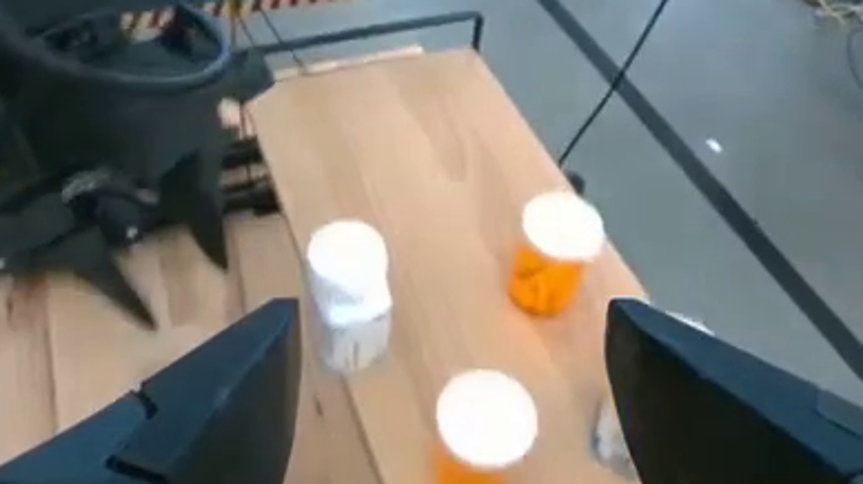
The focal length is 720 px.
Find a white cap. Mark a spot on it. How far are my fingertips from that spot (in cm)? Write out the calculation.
Where the fingertips would meet: at (463, 324), depth ≈ 10.9 cm
White cap: at (484, 400), depth ≈ 32.5 cm
Forward = object depth - fingertip depth = 32.5 - 10.9 = 21.6 cm
Right of the fingertips ≈ 3.1 cm
Down from the fingertips ≈ 7.1 cm
Distance = √(forward² + right² + down²) = √(21.6² + 3.1² + 7.1²) = 22.9 cm
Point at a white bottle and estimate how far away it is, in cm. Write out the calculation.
Pixel: (347, 256)
Edge pixels: (314, 299), (389, 292)
Size in pixels = √((389 - 314)² + (299 - 292)²) = 75 px
Real size ≈ 3.7 cm
Depth = focal length × real size / size in pixels = 720 × 3.7 / 75 = 35.5 cm
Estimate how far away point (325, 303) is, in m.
0.358
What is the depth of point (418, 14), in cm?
234.8
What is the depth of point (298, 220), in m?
0.477
